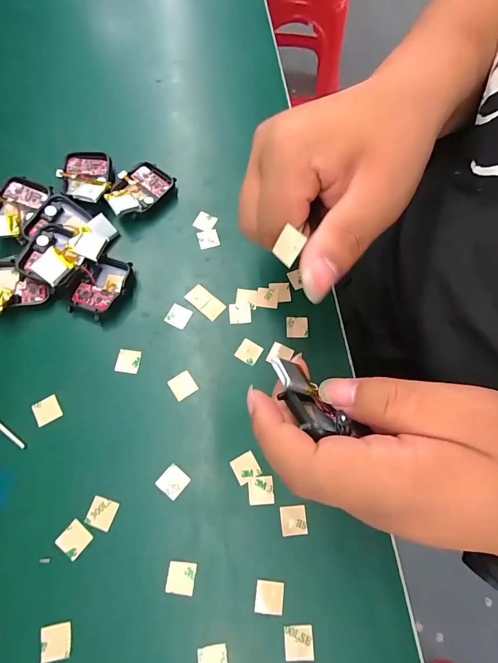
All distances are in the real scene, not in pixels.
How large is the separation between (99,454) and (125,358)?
0.062 m

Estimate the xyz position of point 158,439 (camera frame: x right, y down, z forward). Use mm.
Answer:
(-57, 69, 213)

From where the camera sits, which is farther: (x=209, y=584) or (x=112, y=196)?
(x=112, y=196)

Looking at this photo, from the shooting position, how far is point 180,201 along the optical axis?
274 mm

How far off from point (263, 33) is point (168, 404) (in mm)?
396

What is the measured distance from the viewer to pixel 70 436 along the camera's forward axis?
0.695ft

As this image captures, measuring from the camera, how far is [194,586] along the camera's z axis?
18.8 centimetres

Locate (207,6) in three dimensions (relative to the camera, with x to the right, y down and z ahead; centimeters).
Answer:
(-4.4, -35.1, 36.3)

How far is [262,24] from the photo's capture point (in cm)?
35.5

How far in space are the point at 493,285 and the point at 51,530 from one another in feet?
1.010

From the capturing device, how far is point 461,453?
0.414 feet

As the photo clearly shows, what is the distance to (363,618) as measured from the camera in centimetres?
18.8

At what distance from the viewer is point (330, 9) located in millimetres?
946

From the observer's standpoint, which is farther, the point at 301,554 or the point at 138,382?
the point at 138,382

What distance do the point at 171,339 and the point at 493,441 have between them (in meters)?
0.186

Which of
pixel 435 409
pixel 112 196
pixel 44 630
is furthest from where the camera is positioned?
pixel 112 196

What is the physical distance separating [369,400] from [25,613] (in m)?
0.216

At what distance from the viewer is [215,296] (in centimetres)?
24.7

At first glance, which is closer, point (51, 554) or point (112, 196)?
point (51, 554)

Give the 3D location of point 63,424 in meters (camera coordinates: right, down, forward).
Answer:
(-0.118, 0.059, 0.214)

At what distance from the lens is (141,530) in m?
0.197

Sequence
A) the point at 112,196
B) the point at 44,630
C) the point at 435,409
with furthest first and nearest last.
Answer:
1. the point at 112,196
2. the point at 44,630
3. the point at 435,409
